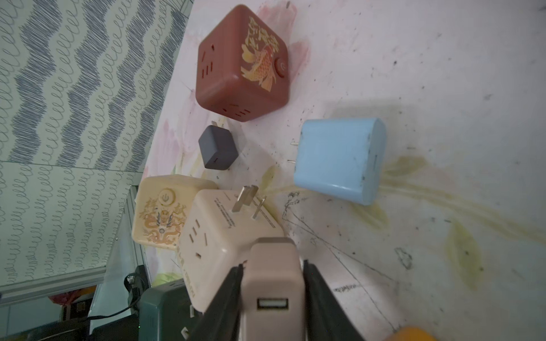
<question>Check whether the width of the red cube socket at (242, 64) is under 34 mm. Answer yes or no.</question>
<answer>No</answer>
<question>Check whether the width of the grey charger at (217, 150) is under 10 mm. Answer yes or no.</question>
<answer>No</answer>
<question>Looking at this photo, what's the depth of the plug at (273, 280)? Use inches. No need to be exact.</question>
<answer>3</answer>
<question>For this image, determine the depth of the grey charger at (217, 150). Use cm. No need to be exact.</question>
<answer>19</answer>
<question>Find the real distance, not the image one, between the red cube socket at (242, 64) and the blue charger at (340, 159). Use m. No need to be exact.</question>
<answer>0.08</answer>
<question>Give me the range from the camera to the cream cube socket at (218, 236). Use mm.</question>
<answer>116</answer>
